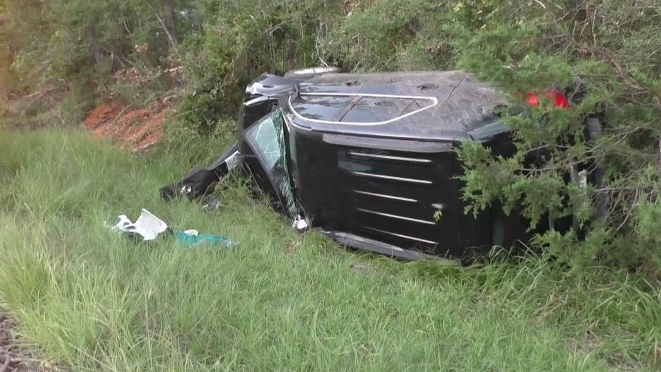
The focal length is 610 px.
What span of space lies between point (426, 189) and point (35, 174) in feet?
14.3

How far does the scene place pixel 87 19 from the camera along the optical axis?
1229 cm

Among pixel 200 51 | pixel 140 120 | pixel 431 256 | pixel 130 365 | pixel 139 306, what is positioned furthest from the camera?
pixel 140 120

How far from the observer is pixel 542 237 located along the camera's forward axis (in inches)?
134

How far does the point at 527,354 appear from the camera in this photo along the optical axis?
2926 millimetres

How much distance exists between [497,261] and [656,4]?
1.80 metres

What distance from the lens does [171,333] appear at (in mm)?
3178

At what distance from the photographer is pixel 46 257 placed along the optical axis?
3.85m

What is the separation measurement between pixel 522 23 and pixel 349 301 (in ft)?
6.60

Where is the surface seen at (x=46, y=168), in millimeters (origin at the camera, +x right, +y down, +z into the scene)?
(-2994, -191, 6604)

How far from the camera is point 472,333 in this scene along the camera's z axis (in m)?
3.13

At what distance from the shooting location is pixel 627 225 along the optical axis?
3.46 m

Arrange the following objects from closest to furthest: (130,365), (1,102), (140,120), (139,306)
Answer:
(130,365)
(139,306)
(140,120)
(1,102)

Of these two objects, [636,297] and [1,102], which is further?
[1,102]

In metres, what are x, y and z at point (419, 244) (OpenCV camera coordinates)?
(0.60, 0.40, 4.17)

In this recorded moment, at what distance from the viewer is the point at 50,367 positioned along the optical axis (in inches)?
118

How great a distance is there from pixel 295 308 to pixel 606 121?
6.87 feet

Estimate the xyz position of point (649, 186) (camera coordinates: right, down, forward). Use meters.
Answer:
(1.71, 0.01, 3.22)

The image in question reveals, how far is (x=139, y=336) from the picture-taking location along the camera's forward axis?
3.12m

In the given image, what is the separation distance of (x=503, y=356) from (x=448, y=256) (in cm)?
120

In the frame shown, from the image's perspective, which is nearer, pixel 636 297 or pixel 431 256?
pixel 636 297

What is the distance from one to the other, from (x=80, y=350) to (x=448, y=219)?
2.21 metres
